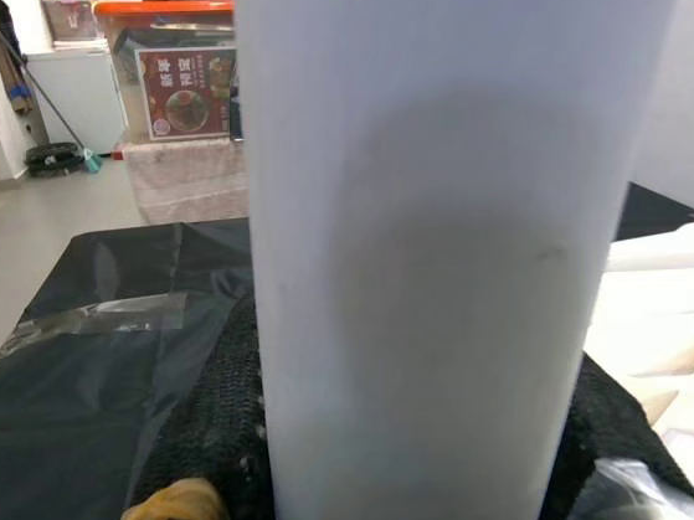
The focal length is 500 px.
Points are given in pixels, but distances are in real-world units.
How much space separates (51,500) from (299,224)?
12.62 inches

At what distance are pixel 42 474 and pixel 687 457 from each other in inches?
15.34

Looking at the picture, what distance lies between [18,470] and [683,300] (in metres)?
0.516

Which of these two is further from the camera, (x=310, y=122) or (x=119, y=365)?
(x=119, y=365)

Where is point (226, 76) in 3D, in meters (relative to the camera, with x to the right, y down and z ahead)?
(-0.247, -0.379, 1.039)

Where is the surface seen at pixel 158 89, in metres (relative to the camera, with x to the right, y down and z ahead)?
(-0.385, -0.348, 1.026)

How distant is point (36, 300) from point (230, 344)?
51.7cm

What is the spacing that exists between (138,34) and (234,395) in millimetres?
1102

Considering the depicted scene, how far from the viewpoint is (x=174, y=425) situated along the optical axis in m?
0.060

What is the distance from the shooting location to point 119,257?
1.889 ft

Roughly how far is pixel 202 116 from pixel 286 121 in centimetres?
109.0

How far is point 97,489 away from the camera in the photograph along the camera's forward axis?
297mm

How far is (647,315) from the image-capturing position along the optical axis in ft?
1.369

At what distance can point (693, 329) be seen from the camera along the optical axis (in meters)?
0.402

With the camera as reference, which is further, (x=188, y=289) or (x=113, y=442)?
(x=188, y=289)

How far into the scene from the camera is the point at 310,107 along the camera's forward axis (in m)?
0.054

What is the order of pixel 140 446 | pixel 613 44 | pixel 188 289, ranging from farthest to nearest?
pixel 188 289 > pixel 140 446 > pixel 613 44

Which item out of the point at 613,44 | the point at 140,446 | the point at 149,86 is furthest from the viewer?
the point at 149,86

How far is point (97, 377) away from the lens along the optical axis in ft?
1.264

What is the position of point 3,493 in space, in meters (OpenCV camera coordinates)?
(-0.206, 0.140, 0.296)

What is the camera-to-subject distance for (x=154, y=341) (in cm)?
42.4

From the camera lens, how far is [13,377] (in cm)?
38.7

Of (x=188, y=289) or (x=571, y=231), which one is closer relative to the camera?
(x=571, y=231)
